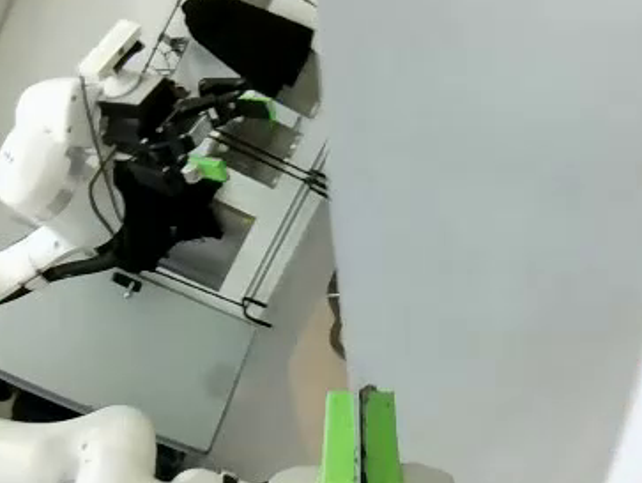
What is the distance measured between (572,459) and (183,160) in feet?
1.65

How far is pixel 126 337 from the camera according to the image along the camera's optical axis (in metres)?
4.98

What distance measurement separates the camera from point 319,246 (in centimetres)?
449.4

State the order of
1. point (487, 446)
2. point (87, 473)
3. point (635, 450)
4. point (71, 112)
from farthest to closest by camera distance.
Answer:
point (87, 473)
point (71, 112)
point (635, 450)
point (487, 446)

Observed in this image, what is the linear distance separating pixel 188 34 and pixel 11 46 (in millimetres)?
1374

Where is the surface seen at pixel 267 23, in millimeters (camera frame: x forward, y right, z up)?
(4049, -360, 1432)

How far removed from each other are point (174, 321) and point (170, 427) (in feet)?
3.16

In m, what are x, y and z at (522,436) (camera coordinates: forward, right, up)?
(0.181, 0.061, -0.059)

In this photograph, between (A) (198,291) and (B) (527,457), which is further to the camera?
(A) (198,291)

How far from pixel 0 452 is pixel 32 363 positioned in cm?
463.2

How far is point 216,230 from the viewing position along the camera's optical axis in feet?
16.09

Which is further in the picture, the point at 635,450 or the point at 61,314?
the point at 61,314

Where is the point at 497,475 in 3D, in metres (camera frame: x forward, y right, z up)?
(0.181, 0.053, -0.071)

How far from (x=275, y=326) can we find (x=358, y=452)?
4.57m

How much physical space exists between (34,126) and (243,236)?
4260 millimetres

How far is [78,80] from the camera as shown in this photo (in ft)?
2.02

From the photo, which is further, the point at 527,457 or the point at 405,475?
the point at 527,457

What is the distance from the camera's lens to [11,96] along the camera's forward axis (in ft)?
14.44

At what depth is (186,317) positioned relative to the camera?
5021mm

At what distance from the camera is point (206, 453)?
5201 millimetres

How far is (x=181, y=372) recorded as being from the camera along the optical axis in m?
5.11

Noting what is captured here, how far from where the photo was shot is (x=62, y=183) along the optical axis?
2.216 feet

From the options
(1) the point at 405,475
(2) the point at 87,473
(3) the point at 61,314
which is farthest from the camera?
(3) the point at 61,314
